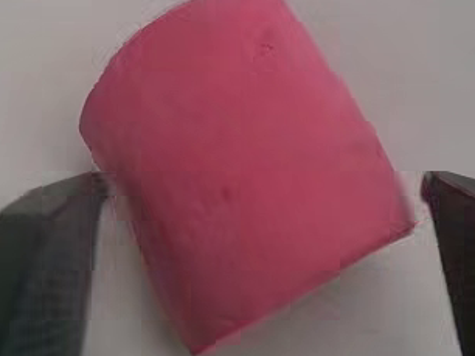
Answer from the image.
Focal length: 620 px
The distance from the camera to the pink cylinder is 9.1 centimeters.
A gripper closing on the pink cylinder needs an opening of about 4.2 centimeters.
